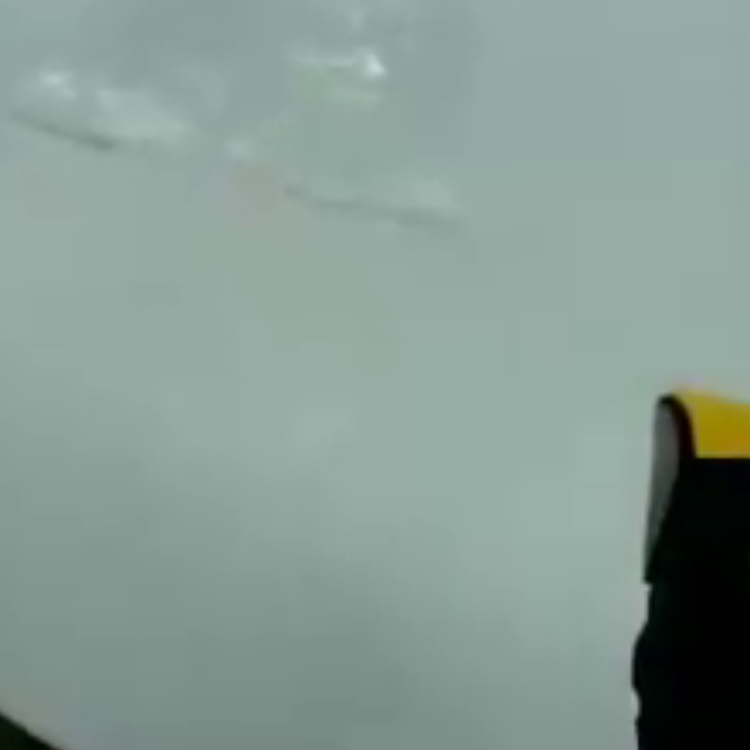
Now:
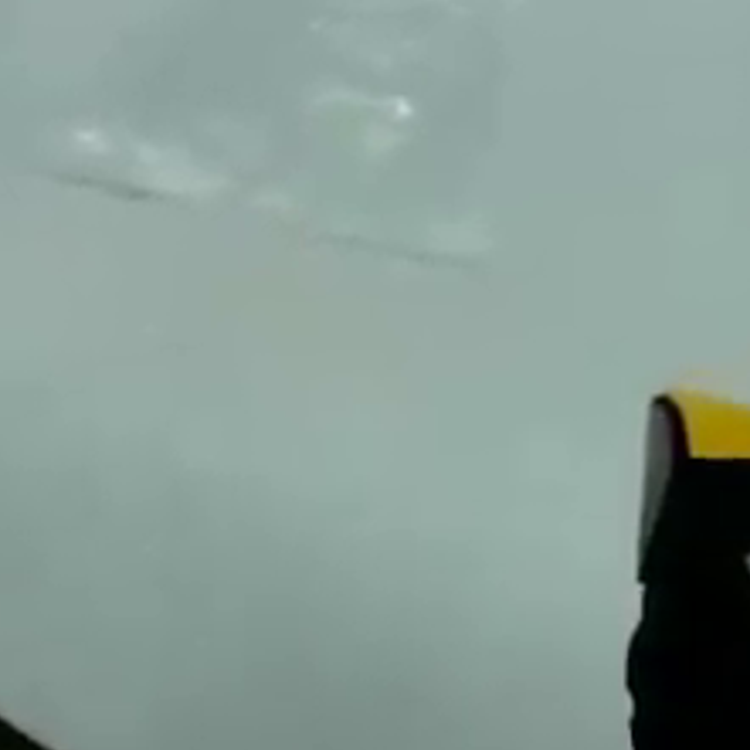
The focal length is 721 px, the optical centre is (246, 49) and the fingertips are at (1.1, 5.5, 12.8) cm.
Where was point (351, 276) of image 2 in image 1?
[323, 238]
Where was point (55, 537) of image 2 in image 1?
[22, 504]
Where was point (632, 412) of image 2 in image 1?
[612, 399]
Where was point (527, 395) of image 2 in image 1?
[504, 374]
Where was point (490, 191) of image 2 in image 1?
[466, 158]
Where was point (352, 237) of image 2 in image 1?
[326, 198]
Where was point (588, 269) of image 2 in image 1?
[567, 247]
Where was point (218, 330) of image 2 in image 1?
[188, 289]
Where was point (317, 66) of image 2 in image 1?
[294, 24]
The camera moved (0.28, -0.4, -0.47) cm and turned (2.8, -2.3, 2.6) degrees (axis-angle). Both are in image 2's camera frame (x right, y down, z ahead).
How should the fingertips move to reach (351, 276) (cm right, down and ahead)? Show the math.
Match in image 1: (323, 238)
Lens distortion: too large to triangulate
Depth by eye ≈ 22.9 cm
Right of the camera ≈ 3.5 cm
Down from the camera ≈ 7.5 cm
Offset = (right, down, depth) − fingertips = (3.5, 7.5, 22.9) − (1.1, 5.5, 12.8) = (2.4, 2.0, 10.1) cm
If I closed now, would that point be between the fingertips? no
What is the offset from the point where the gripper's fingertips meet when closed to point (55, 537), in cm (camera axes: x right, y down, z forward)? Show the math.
Match in image 1: (22, 504)
Lens distortion: too large to triangulate
Depth by eye ≈ 15.4 cm
Right of the camera ≈ -5.0 cm
Down from the camera ≈ 12.9 cm
Offset = (right, down, depth) − fingertips = (-5.0, 12.9, 15.4) − (1.1, 5.5, 12.8) = (-6.1, 7.4, 2.6) cm
If I closed now, would that point be between the fingertips? no
